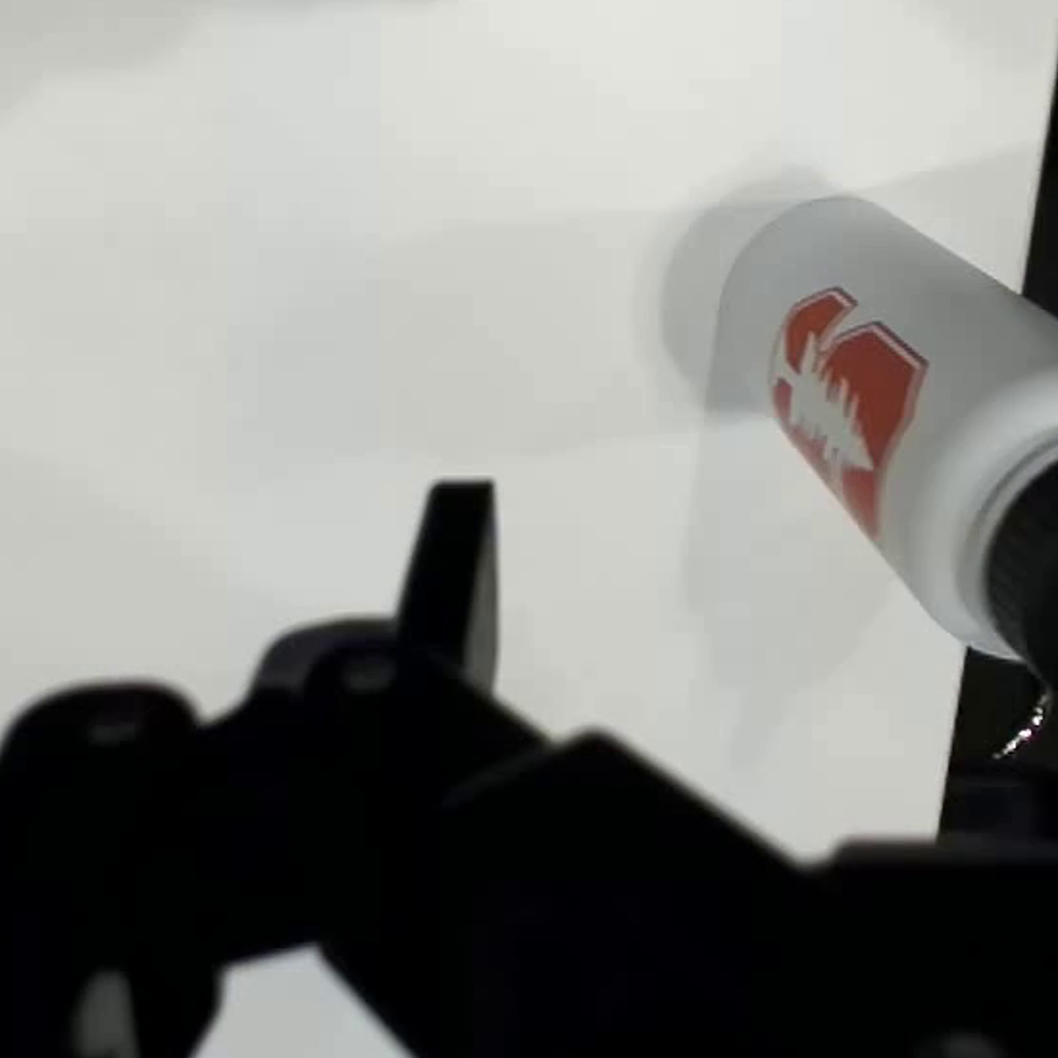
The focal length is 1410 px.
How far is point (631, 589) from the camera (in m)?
0.614
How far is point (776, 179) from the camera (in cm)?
55.9
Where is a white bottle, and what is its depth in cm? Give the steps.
Position in the image: (933, 387)
Edge pixels: (838, 496), (1022, 299)
Span in pixels = √((1022 − 838)² + (496 − 299)²) = 270 px
Real span ≈ 8.1 cm
Depth = focal length × real span ÷ span in pixels = 1410 × 8.1 ÷ 270 = 42.3 cm
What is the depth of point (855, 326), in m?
0.458
